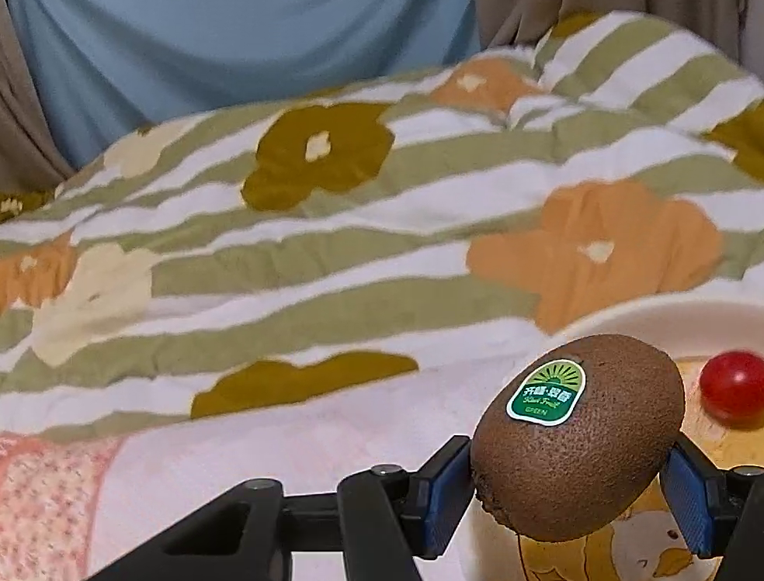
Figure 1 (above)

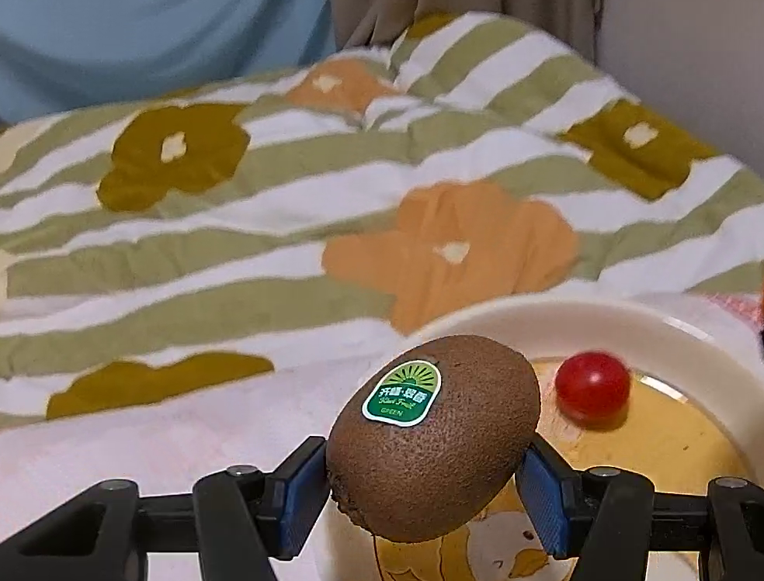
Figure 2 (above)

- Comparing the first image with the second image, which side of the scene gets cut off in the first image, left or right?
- Right
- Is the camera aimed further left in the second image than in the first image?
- No
